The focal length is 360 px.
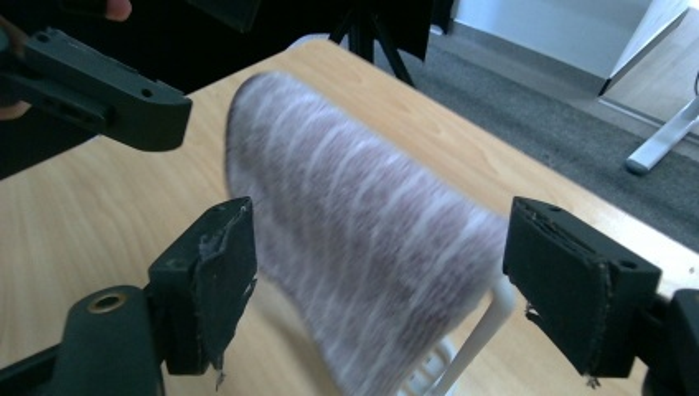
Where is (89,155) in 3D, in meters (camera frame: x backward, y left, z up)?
(-0.438, 0.319, 0.051)

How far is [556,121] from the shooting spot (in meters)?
1.339

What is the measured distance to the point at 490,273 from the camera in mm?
104

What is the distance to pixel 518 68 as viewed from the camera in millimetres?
1547

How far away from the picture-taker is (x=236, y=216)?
8.4 cm

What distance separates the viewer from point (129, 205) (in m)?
0.384

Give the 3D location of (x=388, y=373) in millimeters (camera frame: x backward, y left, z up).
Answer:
(-162, -18, -80)

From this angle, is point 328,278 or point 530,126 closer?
point 328,278

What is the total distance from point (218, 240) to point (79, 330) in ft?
0.089

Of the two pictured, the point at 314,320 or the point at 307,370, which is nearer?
the point at 314,320

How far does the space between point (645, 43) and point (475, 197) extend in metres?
1.632

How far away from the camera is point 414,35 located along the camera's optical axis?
1363mm

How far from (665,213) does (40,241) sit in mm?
1454

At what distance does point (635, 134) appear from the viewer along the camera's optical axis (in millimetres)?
1273

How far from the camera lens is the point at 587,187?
1148 mm

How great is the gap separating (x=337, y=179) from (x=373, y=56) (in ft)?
5.131

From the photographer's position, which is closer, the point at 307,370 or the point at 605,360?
the point at 605,360

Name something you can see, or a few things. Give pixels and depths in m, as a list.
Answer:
- white rack leg (480,335): 0.136 m
- towel (363,248): 0.143 m
